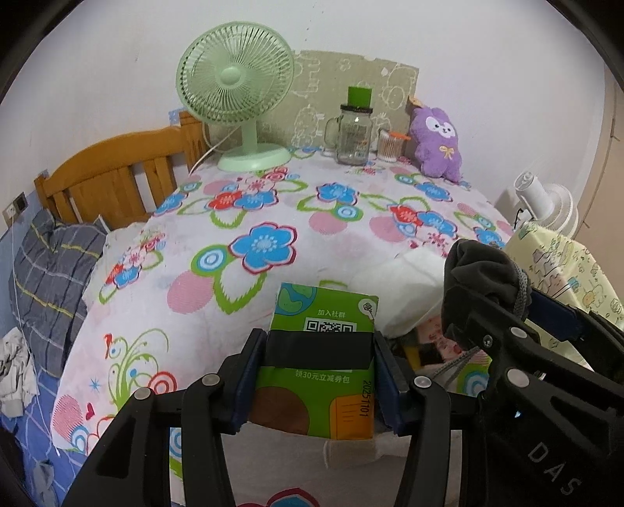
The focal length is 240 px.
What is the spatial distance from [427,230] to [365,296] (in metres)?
0.268

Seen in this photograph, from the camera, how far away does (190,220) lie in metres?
0.325

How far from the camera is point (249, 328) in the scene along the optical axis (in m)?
0.205

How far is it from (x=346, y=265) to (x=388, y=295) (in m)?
0.097

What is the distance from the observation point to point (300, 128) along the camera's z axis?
562 millimetres

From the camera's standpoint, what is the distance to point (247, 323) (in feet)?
0.687

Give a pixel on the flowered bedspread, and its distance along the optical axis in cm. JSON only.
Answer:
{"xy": [234, 281], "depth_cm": 24.5}

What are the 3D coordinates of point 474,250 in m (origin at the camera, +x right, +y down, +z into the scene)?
(0.079, -0.011, 0.100)

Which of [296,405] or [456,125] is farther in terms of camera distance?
[456,125]

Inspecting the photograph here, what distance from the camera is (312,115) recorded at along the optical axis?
536 millimetres

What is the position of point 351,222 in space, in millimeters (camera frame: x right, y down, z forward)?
(51, -70, 330)

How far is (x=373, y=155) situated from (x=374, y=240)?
15.63 inches

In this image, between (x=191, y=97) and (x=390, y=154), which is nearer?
(x=191, y=97)

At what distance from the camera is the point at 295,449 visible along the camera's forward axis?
0.441ft

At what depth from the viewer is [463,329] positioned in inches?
3.64

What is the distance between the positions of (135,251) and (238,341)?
0.220 meters

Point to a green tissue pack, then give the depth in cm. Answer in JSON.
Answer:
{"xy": [325, 308], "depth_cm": 11.2}

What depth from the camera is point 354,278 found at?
8.17 inches

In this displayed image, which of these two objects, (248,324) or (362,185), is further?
(362,185)
